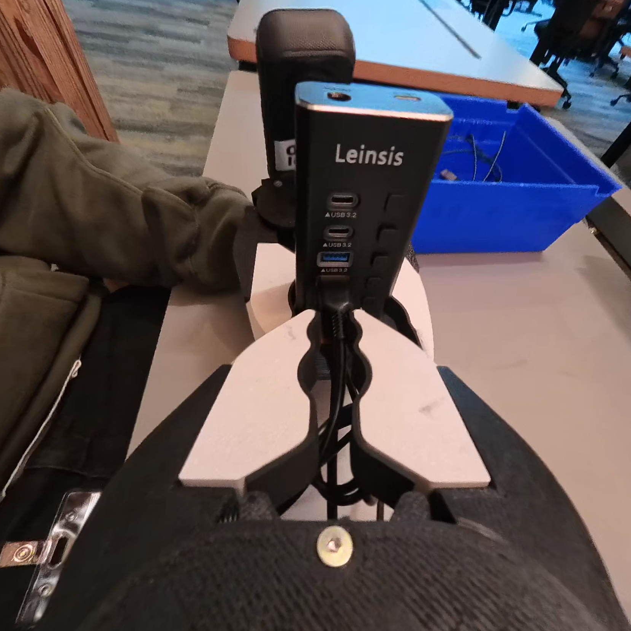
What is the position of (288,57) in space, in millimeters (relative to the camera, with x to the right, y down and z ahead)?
(-11, -109, 138)

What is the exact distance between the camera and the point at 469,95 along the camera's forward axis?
2.463ft

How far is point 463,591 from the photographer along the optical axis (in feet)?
0.136

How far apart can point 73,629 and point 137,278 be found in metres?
0.312

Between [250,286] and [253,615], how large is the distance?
145 mm

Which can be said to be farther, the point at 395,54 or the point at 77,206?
the point at 395,54

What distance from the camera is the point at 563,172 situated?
386 mm

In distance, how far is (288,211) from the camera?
7.74 inches

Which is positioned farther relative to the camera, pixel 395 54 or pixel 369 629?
pixel 395 54

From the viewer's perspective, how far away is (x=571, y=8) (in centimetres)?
233.4

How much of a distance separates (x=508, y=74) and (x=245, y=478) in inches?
39.80

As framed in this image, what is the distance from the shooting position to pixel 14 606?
0.615 feet

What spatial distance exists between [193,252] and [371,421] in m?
0.260

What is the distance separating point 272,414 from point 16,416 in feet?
0.799

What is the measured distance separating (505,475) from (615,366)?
0.376 metres

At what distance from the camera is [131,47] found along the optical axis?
8.395ft

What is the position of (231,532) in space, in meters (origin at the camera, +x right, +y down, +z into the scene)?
(-0.014, 0.037, 0.051)

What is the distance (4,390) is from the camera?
0.214 meters

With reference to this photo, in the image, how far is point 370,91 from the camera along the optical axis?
0.098 metres

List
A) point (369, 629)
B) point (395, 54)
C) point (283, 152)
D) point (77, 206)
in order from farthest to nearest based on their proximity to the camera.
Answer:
point (395, 54) > point (77, 206) > point (283, 152) > point (369, 629)

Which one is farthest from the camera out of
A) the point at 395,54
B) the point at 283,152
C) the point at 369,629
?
the point at 395,54

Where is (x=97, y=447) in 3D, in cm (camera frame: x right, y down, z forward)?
(-17.3, 10.7, 25.1)

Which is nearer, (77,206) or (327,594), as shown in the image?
(327,594)
